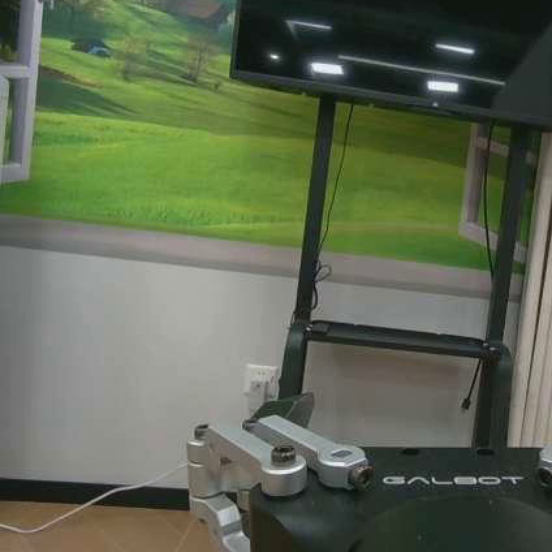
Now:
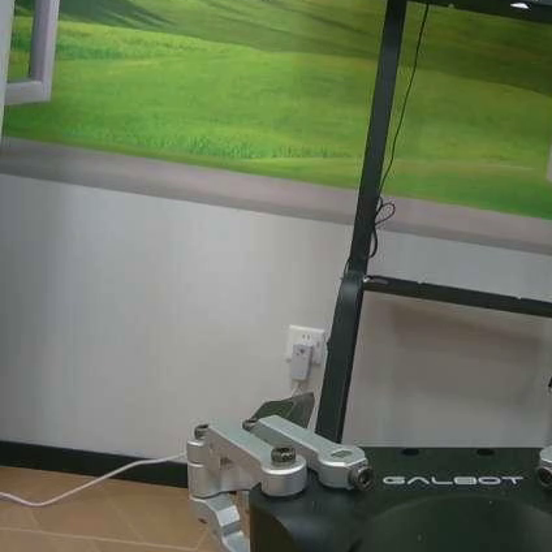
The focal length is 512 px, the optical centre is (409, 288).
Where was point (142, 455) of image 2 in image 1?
[121, 482]
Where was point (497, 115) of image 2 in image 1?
[416, 183]
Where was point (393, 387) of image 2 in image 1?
[337, 412]
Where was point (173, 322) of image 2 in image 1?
[145, 366]
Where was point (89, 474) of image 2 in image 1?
[73, 502]
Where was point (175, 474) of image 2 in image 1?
[152, 497]
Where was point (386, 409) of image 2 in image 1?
[331, 431]
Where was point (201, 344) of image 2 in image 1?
[169, 384]
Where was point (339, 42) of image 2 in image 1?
[281, 126]
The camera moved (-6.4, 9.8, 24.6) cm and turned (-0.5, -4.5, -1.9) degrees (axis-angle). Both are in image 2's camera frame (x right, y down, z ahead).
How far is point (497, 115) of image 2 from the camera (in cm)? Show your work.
Match in image 1: (416, 183)
Lens distortion: small
Without the rotation = (416, 183) rotated by (0.5, 4.5, 1.9) degrees = (460, 179)
Disparity in y = 179 - 115 = 64 px
Pixels from centre = 179 - 288 = -109 px
Depth = (focal length × move down - pixels from centre × move ahead) / disparity = (512 × 9.8 - (-109) × 24.6) / 64 = (5017.6 - (-2681.4)) / 64 = 7699 / 64 = 120.3 cm
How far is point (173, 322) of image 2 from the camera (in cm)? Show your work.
Match in image 1: (145, 366)
Lens distortion: small
Without the rotation = (145, 366) rotated by (0.5, 4.5, 1.9) degrees = (192, 351)
Disparity in y = 351 - 322 = 29 px
Pixels from centre = 351 - 288 = 63 px
Depth = (focal length × move down - pixels from centre × move ahead) / disparity = (512 × 9.8 - 63 × 24.6) / 29 = (5017.6 - 1549.8) / 29 = 3467.8 / 29 = 119.6 cm
